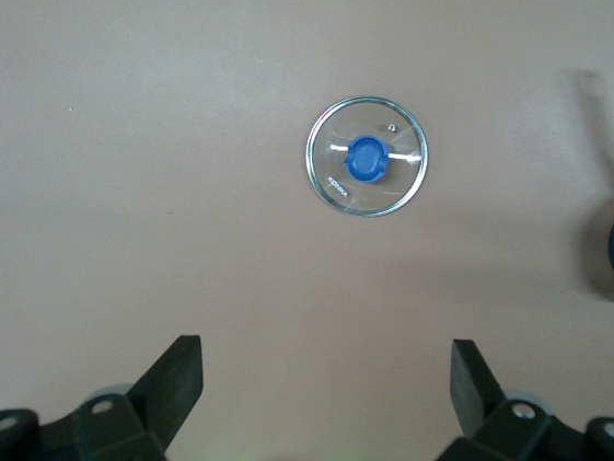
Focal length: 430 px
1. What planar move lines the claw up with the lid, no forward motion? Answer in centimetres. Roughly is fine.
3 right; 10 up
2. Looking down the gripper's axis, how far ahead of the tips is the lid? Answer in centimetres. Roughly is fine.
40
